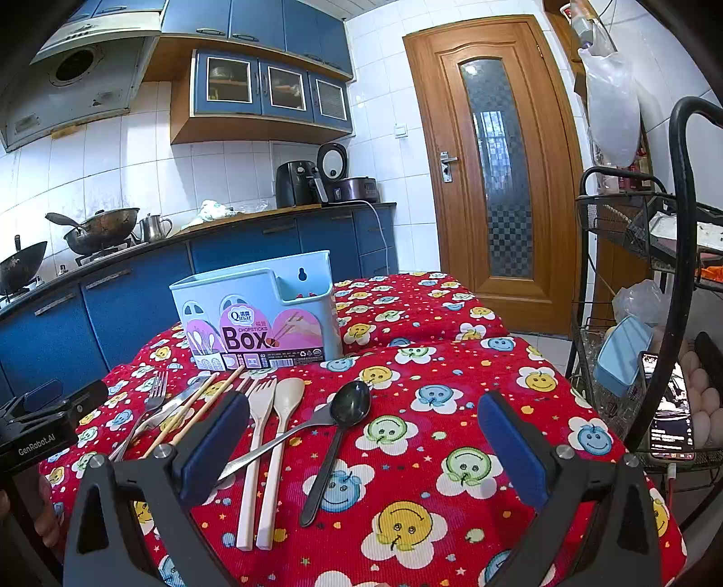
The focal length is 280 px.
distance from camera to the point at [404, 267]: 175 centimetres
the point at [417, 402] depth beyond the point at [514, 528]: 11 centimetres
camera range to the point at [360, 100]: 144 centimetres
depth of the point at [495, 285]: 142 centimetres
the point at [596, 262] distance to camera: 99 centimetres
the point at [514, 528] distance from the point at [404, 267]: 172 centimetres
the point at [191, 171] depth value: 107 centimetres
